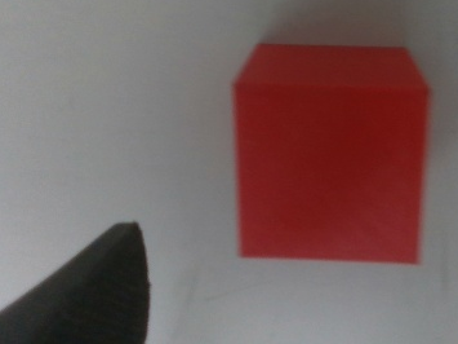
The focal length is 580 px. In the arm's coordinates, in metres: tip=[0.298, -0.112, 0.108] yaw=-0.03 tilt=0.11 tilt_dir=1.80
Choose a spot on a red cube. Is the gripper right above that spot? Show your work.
Red cube: pixel (332, 153)
Spot straight below the gripper: (333, 200)
Gap right in the picture: about 0.001 m
Gap up in the picture: about 0.013 m
Picture right, in the arm's axes = (cos(yaw), sin(yaw)) = (cos(-0.03), sin(-0.03)) = (1.000, -0.030)
Picture up, in the arm's axes = (-sin(yaw), cos(yaw)) = (0.030, 1.000)
Move = gap right * picture right + gap up * picture up = 0.001 * (1.000, -0.030) + 0.013 * (0.030, 1.000) = (0.001, 0.013) m
New position = tip + move = (0.298, -0.112) + (0.001, 0.013) = (0.299, -0.099) m
Length of the move = sqrt(0.001^2 + 0.013^2) = 0.013 m
Lined up (within 0.02 m)? 0.013 < 0.02, so yes
